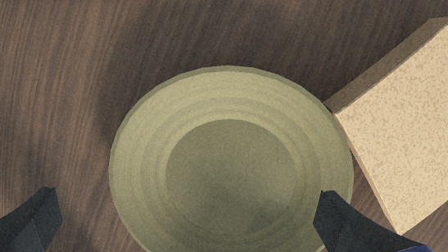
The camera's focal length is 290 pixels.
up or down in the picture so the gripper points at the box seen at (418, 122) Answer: Up.
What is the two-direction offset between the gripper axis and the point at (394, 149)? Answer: Right by 4.5 inches, then up by 0.4 inches.
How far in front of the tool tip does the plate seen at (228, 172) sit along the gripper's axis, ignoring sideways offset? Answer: ~2.8 inches.
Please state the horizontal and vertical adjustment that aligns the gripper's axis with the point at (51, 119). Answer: Left by 4.2 inches, then up by 0.1 inches.
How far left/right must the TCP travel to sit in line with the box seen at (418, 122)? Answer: Right by 5.1 inches.
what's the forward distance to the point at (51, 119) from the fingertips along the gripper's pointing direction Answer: ~4.1 inches.
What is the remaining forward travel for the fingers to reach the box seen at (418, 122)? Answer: ~1.0 inches.
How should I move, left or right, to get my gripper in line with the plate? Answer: Right.
